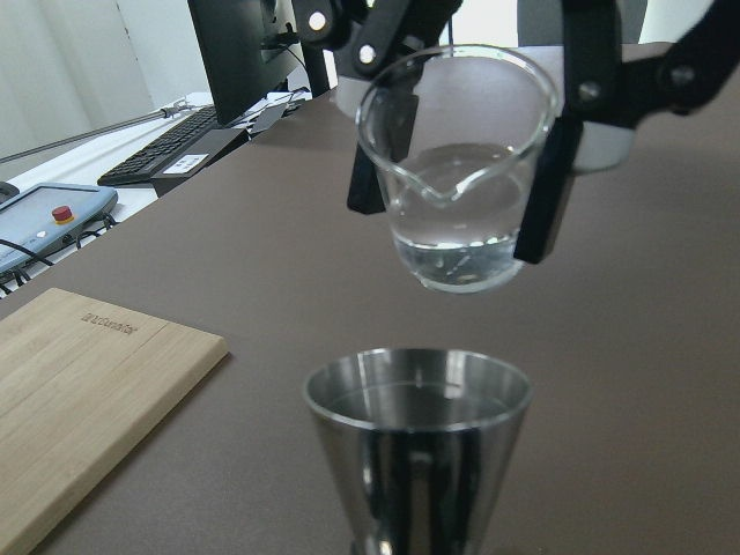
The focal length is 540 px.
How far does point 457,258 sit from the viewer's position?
0.14 meters

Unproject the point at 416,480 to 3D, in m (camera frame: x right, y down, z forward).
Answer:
(0.016, 0.071, 0.192)

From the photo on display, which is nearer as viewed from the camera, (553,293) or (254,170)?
(553,293)

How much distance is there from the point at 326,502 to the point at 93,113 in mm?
2487

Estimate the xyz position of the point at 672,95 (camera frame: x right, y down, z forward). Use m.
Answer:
(0.067, -0.041, 0.120)

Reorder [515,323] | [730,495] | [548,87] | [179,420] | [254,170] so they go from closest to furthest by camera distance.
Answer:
[548,87], [730,495], [179,420], [515,323], [254,170]

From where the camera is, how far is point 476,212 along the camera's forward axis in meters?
0.14

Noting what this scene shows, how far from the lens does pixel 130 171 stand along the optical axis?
1086 millimetres

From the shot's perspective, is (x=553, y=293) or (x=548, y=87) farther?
(x=553, y=293)

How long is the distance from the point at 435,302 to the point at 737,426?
0.771 ft

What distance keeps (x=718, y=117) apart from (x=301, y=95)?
3.177 ft

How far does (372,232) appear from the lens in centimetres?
59.3

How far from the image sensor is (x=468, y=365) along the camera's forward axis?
9.97 inches

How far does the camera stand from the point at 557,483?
0.32 m

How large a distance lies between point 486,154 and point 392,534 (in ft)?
0.49

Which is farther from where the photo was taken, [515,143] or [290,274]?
[290,274]

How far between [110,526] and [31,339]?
23.1 centimetres

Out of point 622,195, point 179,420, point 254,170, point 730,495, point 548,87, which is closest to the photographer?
point 548,87

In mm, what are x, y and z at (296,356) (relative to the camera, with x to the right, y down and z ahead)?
(-61, 63, 444)

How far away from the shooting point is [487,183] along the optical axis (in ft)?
0.43

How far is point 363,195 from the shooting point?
0.539ft

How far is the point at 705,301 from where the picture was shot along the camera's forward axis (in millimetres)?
431

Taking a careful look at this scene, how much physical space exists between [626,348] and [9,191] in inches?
46.40
